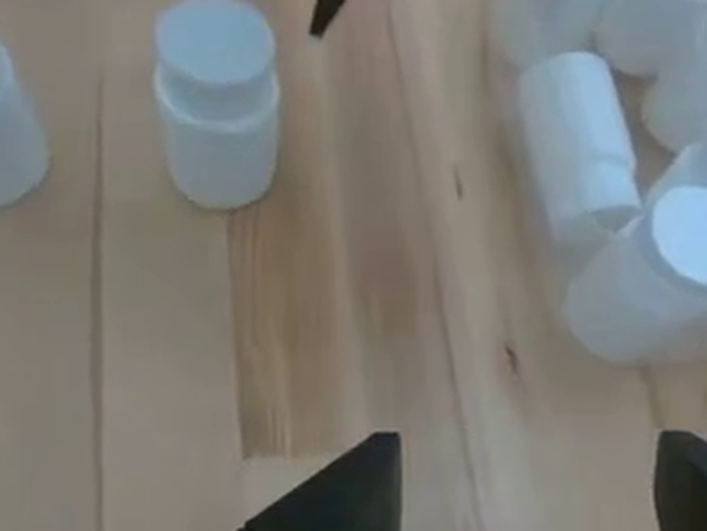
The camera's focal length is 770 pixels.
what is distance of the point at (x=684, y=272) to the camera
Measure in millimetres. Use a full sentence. In this image, the depth of the point at (x=684, y=272) is roughly 230 millimetres.
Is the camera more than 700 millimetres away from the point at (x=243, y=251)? No.
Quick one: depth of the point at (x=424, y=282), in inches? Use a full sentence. Along the camera's viewing axis, the point at (x=424, y=282) is 12 inches out.
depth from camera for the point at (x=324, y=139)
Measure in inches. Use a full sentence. The point at (x=324, y=139) lies at roughly 13 inches from the camera.
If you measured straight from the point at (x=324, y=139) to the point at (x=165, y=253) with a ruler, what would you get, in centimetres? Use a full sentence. Going straight from the point at (x=324, y=139) to the point at (x=165, y=253) covers 8 centimetres.
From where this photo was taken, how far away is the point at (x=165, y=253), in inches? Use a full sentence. The point at (x=165, y=253) appears at a camera distance of 12 inches.
